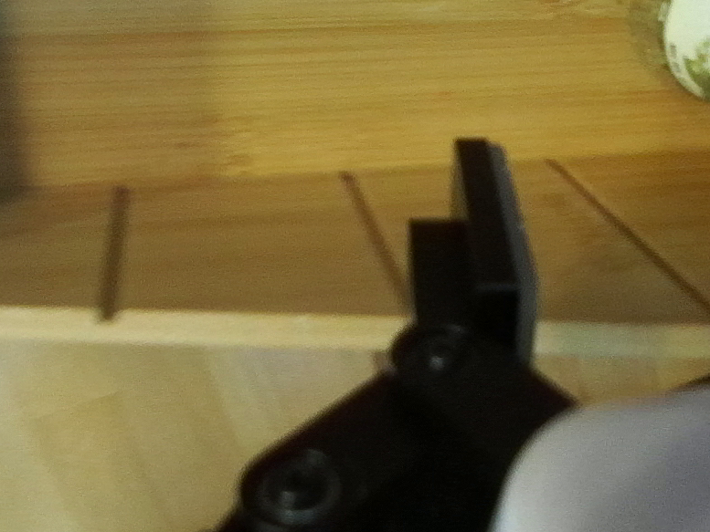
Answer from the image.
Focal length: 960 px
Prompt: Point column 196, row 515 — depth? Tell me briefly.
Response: The camera sees point column 196, row 515 at a depth of 324 mm.

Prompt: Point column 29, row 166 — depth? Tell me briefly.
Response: The camera sees point column 29, row 166 at a depth of 252 mm.

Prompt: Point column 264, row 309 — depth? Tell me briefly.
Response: The camera sees point column 264, row 309 at a depth of 197 mm.

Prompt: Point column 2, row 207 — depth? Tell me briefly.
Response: The camera sees point column 2, row 207 at a depth of 244 mm.

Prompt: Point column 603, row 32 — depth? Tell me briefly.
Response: The camera sees point column 603, row 32 at a depth of 262 mm.

